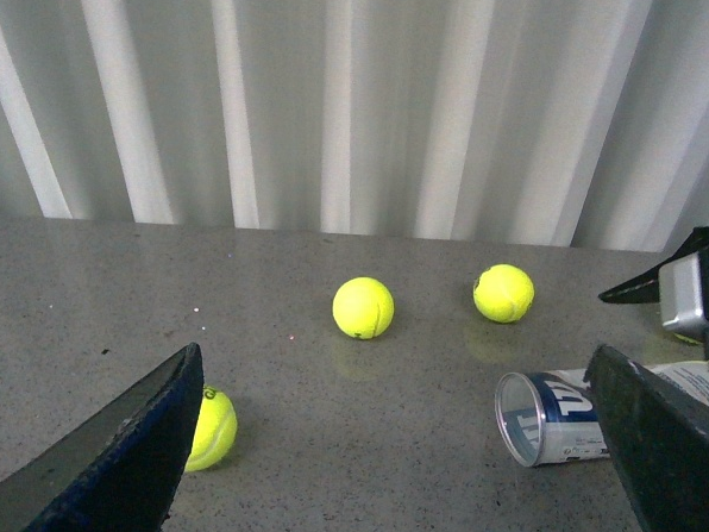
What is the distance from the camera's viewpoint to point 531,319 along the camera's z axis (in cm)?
58.5

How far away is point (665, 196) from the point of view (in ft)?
2.253

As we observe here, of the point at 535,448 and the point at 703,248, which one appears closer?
the point at 703,248

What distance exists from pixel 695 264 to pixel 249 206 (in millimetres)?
575

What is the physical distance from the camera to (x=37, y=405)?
16.74 inches

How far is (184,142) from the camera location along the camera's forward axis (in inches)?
27.42

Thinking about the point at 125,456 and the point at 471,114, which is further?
the point at 471,114

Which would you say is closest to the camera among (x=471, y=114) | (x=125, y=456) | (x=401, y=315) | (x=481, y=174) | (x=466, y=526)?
(x=125, y=456)

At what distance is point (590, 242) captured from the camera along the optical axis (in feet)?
2.512

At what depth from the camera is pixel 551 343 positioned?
1.794ft

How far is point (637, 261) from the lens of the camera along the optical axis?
0.732 m

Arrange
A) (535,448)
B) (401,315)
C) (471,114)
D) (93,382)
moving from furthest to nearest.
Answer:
(471,114), (401,315), (93,382), (535,448)

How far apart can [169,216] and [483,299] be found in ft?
1.613

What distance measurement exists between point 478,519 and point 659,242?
594 millimetres

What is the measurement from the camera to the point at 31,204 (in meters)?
0.748

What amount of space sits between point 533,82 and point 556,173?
13.1 cm

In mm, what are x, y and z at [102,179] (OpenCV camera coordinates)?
(-395, -136, 735)

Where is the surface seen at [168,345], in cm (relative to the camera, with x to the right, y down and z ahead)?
(-19.9, 8.5, 50.3)

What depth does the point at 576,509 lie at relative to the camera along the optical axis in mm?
374

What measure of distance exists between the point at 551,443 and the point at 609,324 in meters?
0.287

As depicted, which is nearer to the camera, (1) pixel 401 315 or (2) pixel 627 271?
(1) pixel 401 315

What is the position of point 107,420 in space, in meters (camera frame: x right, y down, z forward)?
(-0.039, 0.024, 0.073)

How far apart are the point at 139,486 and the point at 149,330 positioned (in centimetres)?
48.8
